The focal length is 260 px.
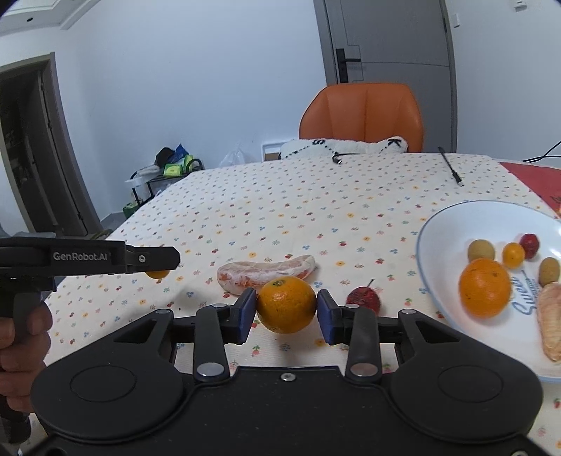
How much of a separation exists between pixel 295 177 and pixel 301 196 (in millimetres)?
90

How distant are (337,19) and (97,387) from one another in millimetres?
1849

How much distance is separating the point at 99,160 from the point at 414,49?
288.0 cm

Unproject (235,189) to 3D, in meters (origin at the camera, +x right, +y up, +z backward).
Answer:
(-0.093, 0.073, -0.451)

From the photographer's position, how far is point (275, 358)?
16.3cm

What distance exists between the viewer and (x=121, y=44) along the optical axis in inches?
56.52

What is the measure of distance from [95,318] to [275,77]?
172.9 cm

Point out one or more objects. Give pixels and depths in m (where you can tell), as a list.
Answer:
- white bowl (452, 224): 0.210 m
- small red fruit (363, 300)
- peeled pomelo segment (265, 272): 0.211 m

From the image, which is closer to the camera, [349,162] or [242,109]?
[349,162]

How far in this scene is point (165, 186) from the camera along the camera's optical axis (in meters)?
1.868

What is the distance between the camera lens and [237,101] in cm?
165.3

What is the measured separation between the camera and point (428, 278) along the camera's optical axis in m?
0.153

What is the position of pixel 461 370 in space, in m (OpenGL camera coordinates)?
(0.044, -0.035, -0.048)

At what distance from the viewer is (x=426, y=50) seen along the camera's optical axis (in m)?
1.215

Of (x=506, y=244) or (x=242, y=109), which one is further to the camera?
(x=242, y=109)

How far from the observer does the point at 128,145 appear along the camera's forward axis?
1939 millimetres

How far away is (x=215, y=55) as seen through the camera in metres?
1.481

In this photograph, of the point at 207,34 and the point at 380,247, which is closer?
the point at 380,247
